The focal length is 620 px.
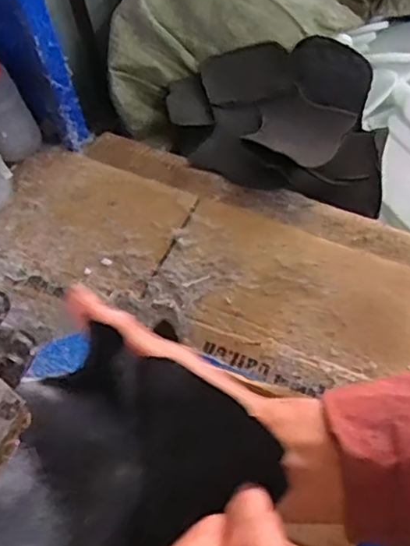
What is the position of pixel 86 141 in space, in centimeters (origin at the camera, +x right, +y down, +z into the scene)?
(-12.7, -14.1, 65.5)

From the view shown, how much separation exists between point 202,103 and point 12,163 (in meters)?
0.208

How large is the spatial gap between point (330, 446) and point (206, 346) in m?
0.213

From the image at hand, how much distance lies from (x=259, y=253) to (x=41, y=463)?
0.314m

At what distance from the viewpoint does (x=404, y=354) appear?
0.499 m

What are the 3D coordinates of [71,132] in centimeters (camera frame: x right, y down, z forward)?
(-13.4, -14.1, 61.6)

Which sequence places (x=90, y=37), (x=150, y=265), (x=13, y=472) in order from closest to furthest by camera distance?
(x=13, y=472) → (x=150, y=265) → (x=90, y=37)

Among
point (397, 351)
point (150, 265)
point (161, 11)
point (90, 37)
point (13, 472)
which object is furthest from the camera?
point (90, 37)

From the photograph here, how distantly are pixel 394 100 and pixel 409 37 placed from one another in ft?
0.394

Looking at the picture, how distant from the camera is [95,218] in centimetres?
58.6

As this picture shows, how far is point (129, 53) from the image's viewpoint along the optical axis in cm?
67.9

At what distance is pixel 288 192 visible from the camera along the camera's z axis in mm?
604

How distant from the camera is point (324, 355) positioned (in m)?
0.503

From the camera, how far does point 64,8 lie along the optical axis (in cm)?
78.7

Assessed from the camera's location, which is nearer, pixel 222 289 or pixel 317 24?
pixel 222 289

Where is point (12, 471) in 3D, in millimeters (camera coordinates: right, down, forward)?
(-87, 90, 286)

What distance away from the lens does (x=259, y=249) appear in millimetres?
560

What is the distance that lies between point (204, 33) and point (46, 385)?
0.500m

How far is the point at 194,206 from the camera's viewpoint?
58.5cm

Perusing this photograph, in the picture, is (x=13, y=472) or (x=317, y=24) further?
(x=317, y=24)

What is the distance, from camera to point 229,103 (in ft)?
2.176

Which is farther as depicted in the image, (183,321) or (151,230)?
(151,230)

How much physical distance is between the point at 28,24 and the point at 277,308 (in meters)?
0.317
